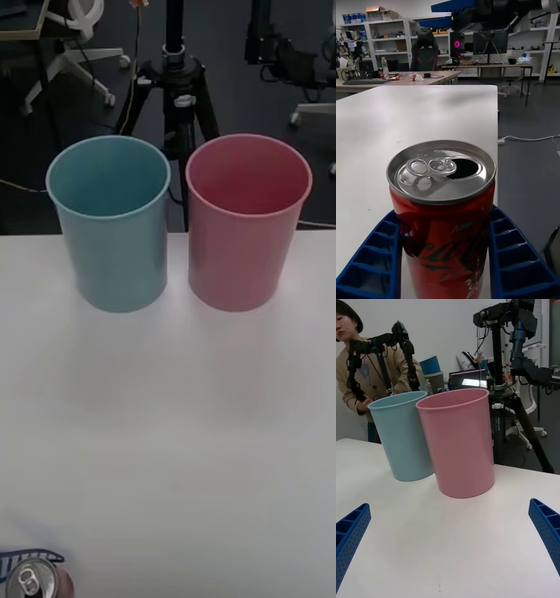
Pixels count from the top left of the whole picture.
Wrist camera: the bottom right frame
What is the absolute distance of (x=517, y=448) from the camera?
227.7 centimetres

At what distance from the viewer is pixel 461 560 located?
349mm

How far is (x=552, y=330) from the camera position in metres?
4.714

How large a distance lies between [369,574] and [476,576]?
6.94 inches

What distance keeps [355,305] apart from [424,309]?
0.764m

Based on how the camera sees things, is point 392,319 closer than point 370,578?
No

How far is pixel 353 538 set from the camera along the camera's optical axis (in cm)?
12.1

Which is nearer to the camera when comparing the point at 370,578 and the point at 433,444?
the point at 370,578

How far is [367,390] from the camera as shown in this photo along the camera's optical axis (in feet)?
4.395

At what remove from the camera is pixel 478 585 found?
30.7 centimetres

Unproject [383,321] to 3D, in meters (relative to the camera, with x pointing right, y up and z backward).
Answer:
(-0.555, 1.080, -1.811)

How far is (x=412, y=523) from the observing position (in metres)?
0.448

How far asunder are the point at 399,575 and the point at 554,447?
2163 millimetres

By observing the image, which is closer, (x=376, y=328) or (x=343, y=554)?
(x=343, y=554)

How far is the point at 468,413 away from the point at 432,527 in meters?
0.233

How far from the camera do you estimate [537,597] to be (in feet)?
0.915

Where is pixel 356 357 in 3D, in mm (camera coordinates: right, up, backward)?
(-463, 463, -1080)

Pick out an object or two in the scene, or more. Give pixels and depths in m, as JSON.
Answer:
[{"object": "pink bin", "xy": [459, 442], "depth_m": 0.433}, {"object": "light blue bin", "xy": [402, 436], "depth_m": 0.542}]
